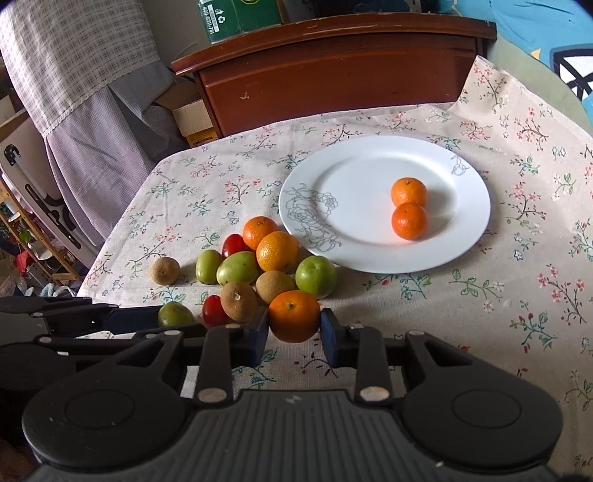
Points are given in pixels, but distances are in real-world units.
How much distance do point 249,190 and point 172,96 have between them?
46.8 cm

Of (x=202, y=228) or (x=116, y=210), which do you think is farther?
(x=116, y=210)

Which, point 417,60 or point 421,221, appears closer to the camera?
point 421,221

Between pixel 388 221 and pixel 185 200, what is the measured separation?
258 millimetres

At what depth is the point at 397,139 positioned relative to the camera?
29.8 cm

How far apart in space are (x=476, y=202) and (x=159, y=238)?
1.118 feet

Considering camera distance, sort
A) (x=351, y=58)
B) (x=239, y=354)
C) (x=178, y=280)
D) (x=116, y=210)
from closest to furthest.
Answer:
(x=239, y=354) → (x=178, y=280) → (x=351, y=58) → (x=116, y=210)

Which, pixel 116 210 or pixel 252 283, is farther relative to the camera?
pixel 116 210

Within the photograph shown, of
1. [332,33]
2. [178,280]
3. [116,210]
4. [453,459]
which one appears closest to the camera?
[453,459]

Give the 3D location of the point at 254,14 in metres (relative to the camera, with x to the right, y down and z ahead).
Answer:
(-0.051, -0.317, 0.269)

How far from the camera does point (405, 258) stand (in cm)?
19.1

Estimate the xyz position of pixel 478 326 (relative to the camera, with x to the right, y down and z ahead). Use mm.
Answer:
(126, 52, 150)

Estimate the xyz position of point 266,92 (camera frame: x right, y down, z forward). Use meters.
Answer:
(-0.040, -0.240, 0.374)

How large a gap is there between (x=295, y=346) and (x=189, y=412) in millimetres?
134

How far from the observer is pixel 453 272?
7.21 inches

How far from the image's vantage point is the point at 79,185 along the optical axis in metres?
0.51

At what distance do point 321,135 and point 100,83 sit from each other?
0.49 m

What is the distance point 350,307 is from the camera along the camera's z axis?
188 millimetres

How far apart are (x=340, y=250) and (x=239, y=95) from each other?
1.047 feet

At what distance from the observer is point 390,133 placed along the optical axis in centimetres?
32.0

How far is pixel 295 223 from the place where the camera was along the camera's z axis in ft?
0.79

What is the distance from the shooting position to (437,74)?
31.0cm

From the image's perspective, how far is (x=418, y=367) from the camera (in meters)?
0.07
